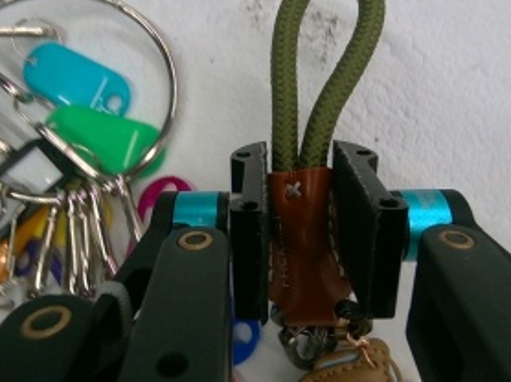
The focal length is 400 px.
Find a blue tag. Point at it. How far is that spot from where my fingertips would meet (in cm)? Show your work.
Where the fingertips would meet: at (290, 184), depth ≈ 11.2 cm
Blue tag: at (74, 81), depth ≈ 15.6 cm
Ahead = object depth - fingertip depth = 15.6 - 11.2 = 4.4 cm
Right of the fingertips ≈ -8.1 cm
Down from the fingertips ≈ -3.8 cm
Straight-line distance = √(ahead² + right² + down²) = √(4.4² + (-8.1)² + (-3.8)²) = 10.0 cm
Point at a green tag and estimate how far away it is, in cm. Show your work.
Pixel: (111, 138)
Edges: (54, 129), (143, 152)
Size in the image = √((143 - 54)² + (152 - 129)²) = 92 px
Physical size ≈ 3.5 cm
Depth = focal length · physical size / size in the image = 400 · 3.5 / 92 = 15.2 cm
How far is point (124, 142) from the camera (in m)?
0.148
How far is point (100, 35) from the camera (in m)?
0.167
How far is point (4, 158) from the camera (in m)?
0.142
